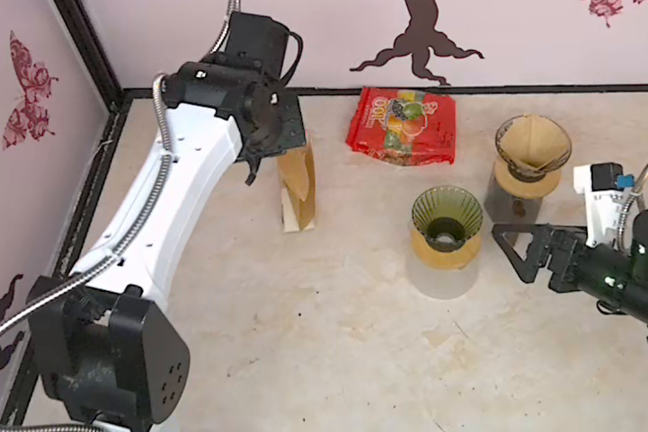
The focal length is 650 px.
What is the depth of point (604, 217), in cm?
71.2
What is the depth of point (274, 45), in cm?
67.8
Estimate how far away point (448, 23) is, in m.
1.19
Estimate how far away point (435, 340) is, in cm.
92.6
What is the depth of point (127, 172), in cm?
110.7
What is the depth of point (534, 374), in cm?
89.3
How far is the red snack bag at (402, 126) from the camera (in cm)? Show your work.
Edges: (348, 126), (455, 126)
Physical span ≈ 18.6 cm
Span in pixels = 455 - 348 = 107 px
Distance = focal length * physical span / span in pixels = 650 * 18.6 / 107 = 113.0 cm
